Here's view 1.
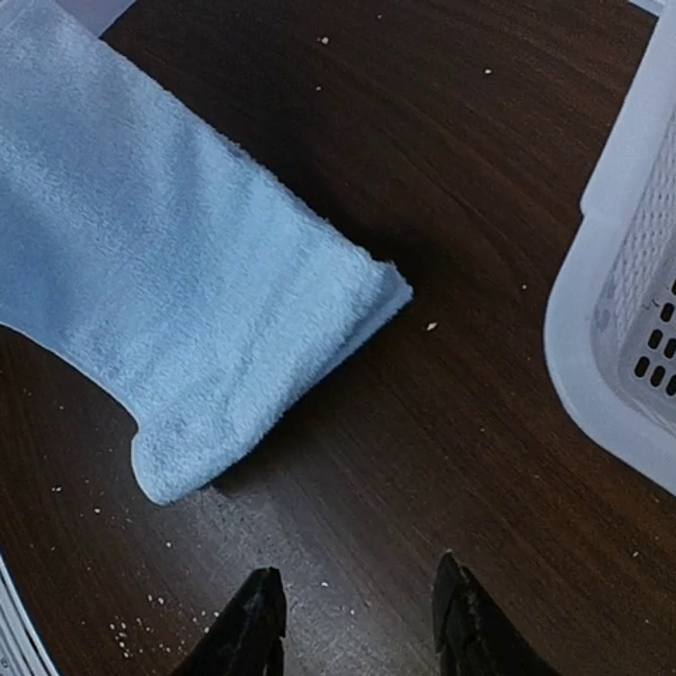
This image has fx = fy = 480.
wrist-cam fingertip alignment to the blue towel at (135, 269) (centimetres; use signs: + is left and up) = [12.0, 2.3]
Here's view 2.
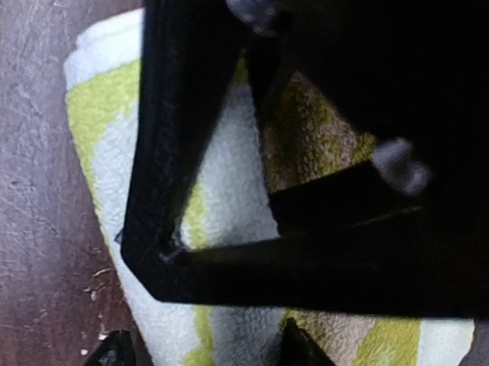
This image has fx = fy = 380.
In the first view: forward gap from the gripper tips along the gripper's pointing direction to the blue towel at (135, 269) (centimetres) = 17.1
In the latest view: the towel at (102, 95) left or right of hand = left
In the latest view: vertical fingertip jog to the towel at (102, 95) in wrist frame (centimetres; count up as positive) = 6.8
